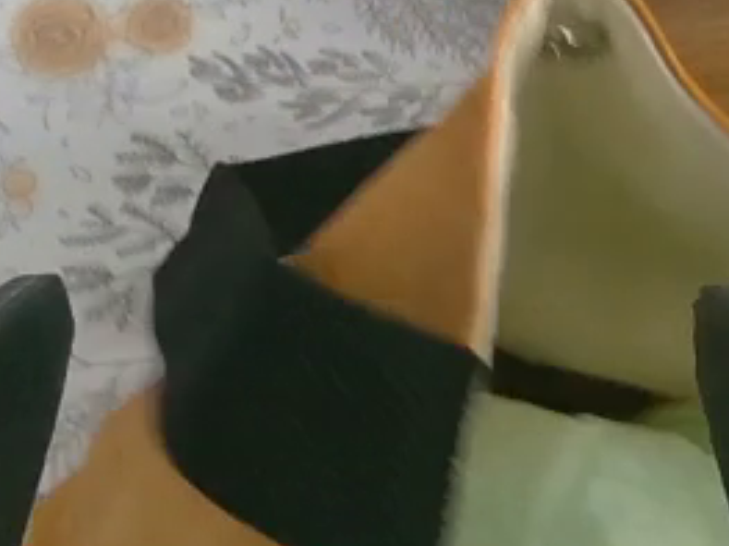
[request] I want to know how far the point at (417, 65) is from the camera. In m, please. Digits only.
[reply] 0.466
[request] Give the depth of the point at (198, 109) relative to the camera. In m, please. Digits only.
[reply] 0.448
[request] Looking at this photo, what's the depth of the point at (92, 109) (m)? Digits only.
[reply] 0.441
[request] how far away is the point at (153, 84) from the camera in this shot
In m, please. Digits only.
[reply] 0.448
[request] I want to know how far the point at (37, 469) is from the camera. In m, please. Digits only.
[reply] 0.143
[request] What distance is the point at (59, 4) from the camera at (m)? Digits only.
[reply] 0.450
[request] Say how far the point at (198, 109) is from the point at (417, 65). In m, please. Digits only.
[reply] 0.096
